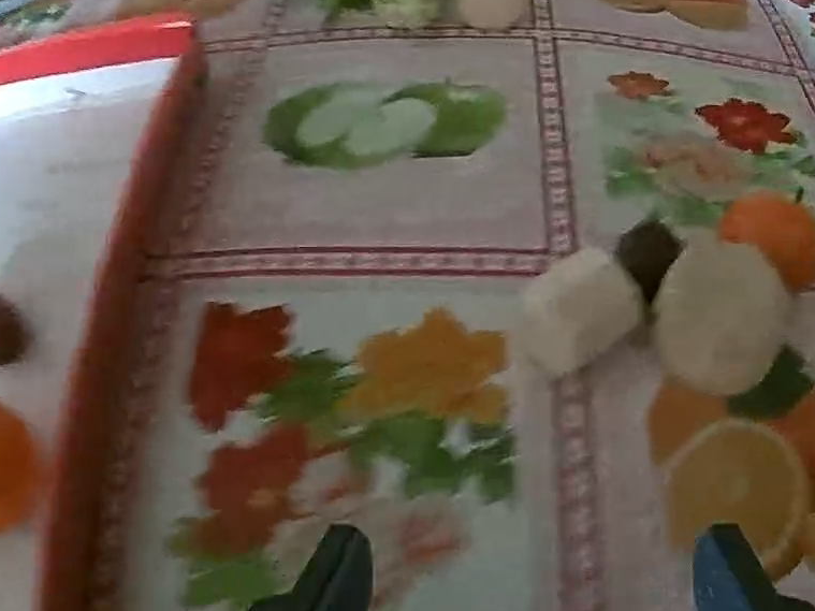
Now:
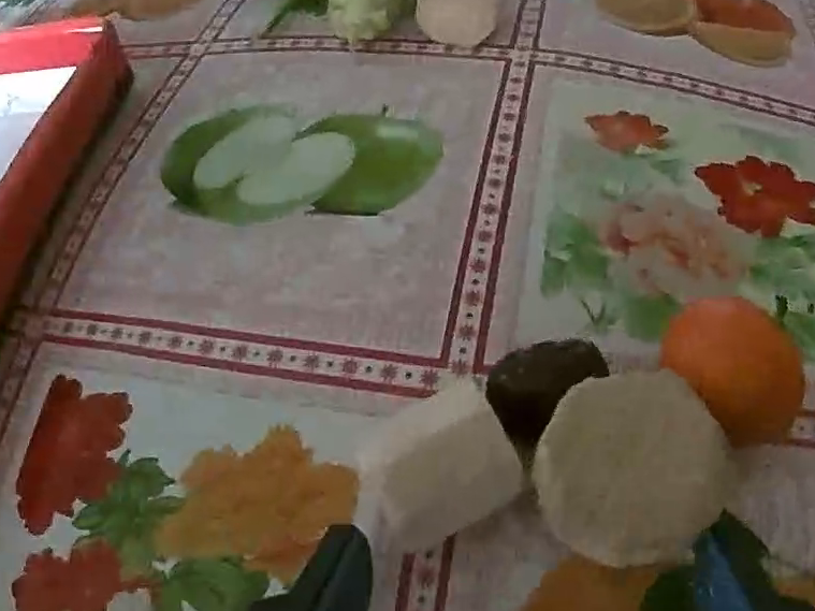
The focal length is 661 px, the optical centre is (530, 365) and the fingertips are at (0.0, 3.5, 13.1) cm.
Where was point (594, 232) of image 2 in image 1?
[637, 157]
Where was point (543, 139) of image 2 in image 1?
[579, 94]
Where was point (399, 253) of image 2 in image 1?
[494, 181]
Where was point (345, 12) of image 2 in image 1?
[400, 4]
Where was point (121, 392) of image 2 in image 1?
[279, 305]
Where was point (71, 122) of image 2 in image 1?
[180, 101]
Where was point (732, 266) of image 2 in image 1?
[736, 174]
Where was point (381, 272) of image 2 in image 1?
[483, 194]
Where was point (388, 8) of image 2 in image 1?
[435, 0]
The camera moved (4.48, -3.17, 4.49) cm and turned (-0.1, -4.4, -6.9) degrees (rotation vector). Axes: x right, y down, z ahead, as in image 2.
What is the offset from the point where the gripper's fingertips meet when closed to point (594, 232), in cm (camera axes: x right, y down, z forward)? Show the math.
Same point in image 1: (637, 157)
Lens distortion: small
Without the rotation = (637, 157) rotated by (0.1, 4.4, 6.9) degrees = (715, 170)
Shift in x = 715 − 594 = 121 px
Pixels from centre = 715 − 530 = 185 px
Depth = (focal length × move right − pixels from centre × move ahead) ÷ shift = (661 × 4.48 − 185 × 4.49) ÷ 121 = (2961.28 − 830.65) ÷ 121 = 2130.63 ÷ 121 = 17.6 cm
Right of the camera = (x − centre x) × depth ÷ focal length = (594 − 530) × 17.6 ÷ 661 = 1.7 cm
Down from the camera = (y − centre y) × depth ÷ focal length = (232 − 365) × 17.6 ÷ 661 = -3.5 cm
Offset = (right, down, depth) − fingertips = (1.7, -3.5, 17.6) − (0.0, 3.5, 13.1) = (1.7, -7.0, 4.5) cm
If I closed now, would that point be between the fingertips? no
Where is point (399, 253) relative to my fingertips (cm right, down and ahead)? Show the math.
Same point in image 1: (494, 181)
Lens distortion: small
Without the rotation = (494, 181) rotated by (0.1, 4.4, 6.9) degrees = (567, 180)
Shift in x = 567 − 399 = 168 px
Pixels from centre = 567 − 530 = 37 px
Depth = (focal length × move right − pixels from centre × move ahead) ÷ shift = (661 × 4.48 − 37 × 4.49) ÷ 168 = (2961.28 − 166.13) ÷ 168 = 2795.15 ÷ 168 = 16.6 cm
Right of the camera = (x − centre x) × depth ÷ focal length = (399 − 530) × 16.6 ÷ 661 = -3.3 cm
Down from the camera = (y − centre y) × depth ÷ focal length = (253 − 365) × 16.6 ÷ 661 = -2.8 cm
Offset = (right, down, depth) − fingertips = (-3.3, -2.8, 16.6) − (0.0, 3.5, 13.1) = (-3.3, -6.3, 3.5) cm
If I closed now, would that point be between the fingertips? no
